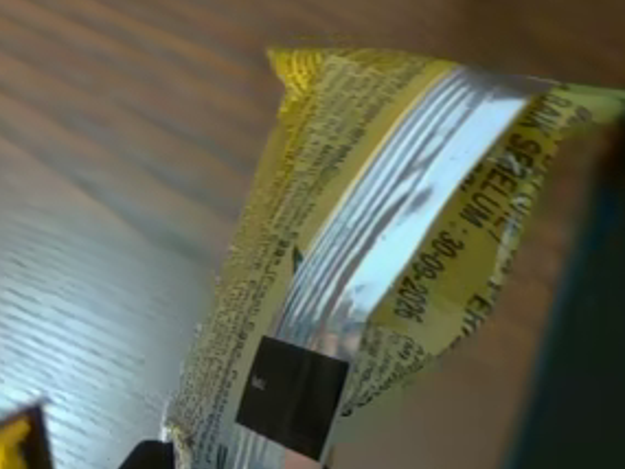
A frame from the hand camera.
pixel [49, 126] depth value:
23.5 centimeters
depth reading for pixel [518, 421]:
25.6 centimeters
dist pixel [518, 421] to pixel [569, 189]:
8.1 centimeters
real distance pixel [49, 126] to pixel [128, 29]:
4.3 centimeters
